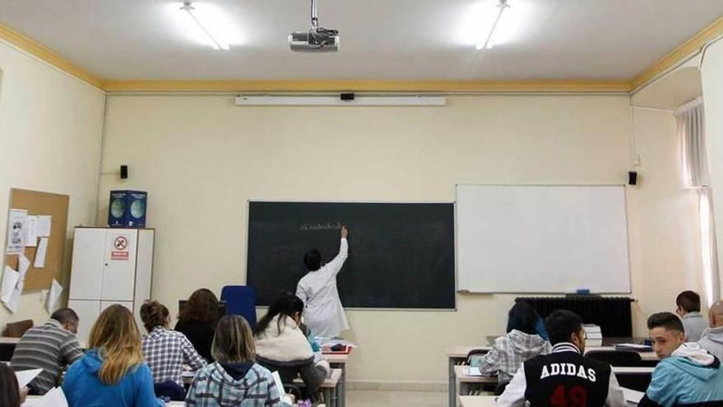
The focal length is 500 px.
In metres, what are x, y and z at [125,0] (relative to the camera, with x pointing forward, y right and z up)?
(4.14, -1.96, 1.69)

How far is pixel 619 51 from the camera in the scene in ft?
16.8

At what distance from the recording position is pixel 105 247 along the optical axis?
18.1ft

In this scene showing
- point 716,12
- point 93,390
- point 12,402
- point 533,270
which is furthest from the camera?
point 533,270

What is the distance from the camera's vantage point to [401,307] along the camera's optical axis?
594cm

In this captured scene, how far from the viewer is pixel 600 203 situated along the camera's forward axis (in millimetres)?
5965

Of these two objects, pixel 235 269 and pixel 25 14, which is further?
pixel 235 269

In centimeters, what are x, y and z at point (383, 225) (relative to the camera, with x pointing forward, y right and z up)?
(605, 26, -27)

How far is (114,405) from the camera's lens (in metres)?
2.21

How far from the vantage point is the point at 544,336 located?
3514mm

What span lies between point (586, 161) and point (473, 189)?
4.60ft

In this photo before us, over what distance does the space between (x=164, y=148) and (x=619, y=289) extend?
18.9 ft

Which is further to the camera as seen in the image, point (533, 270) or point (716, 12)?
point (533, 270)

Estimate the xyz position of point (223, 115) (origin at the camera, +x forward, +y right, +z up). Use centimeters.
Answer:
(626, -173, 110)

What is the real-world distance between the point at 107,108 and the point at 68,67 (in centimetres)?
77

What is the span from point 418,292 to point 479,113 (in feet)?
7.55

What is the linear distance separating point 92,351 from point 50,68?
427 centimetres

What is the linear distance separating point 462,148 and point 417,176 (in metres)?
0.64

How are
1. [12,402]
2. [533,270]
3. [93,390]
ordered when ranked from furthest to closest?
[533,270] → [93,390] → [12,402]

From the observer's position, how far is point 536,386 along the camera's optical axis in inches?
94.2

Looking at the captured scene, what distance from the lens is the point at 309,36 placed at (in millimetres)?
3471

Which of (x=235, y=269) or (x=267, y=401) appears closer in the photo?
(x=267, y=401)

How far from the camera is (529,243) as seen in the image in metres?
5.93
